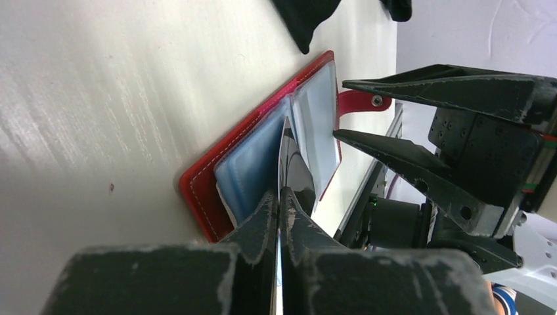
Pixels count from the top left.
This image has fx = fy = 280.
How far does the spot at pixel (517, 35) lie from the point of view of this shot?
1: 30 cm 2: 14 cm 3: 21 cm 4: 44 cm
4: 44 cm
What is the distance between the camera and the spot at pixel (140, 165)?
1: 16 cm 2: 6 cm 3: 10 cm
3: 10 cm
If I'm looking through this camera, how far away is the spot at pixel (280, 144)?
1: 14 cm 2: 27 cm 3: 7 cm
1: 14 cm
